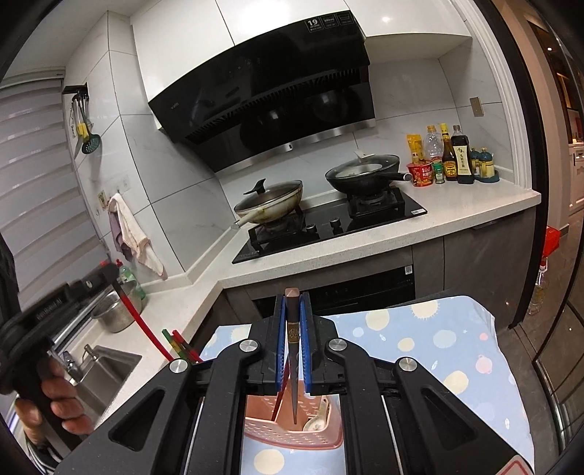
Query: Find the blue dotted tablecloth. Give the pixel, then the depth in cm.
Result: (438, 344), 33 cm
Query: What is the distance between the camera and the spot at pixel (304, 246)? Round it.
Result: 79 cm
